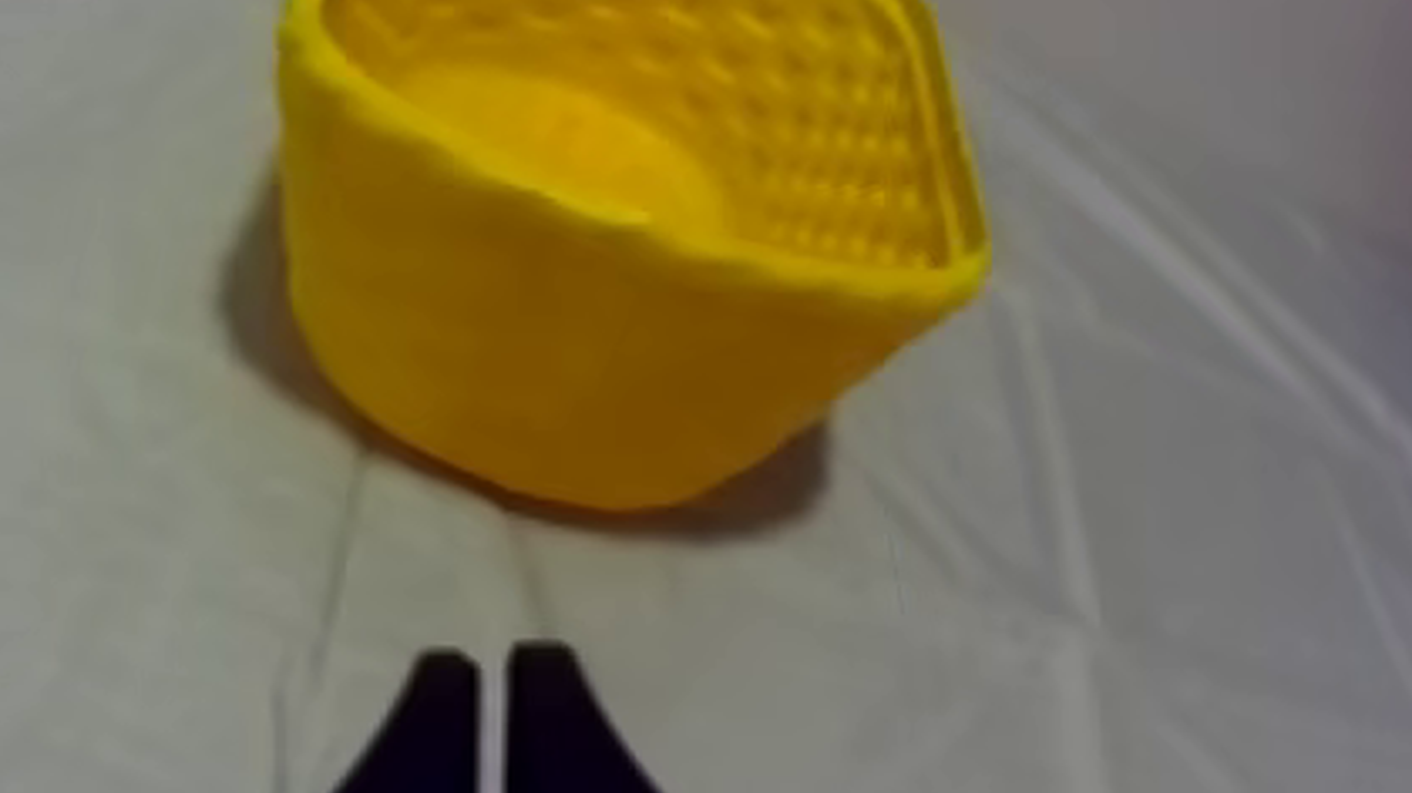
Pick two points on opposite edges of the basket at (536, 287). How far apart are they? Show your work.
True size ≈ 15.7 cm
Edge pixels: (287, 16), (919, 331)
Size in pixels = sqrt((919 - 287)^2 + (331 - 16)^2) = 706 px
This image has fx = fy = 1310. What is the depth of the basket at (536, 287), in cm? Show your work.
Distance from the camera = focal length * true size / size in pixels = 1310 * 15.7 / 706 = 29.1 cm
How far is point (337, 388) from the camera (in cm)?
33.5
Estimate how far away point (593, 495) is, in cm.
33.6
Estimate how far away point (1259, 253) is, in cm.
60.5
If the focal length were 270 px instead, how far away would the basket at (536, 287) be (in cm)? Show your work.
Distance from the camera = focal length * true size / size in pixels = 270 * 15.7 / 706 = 6.0 cm
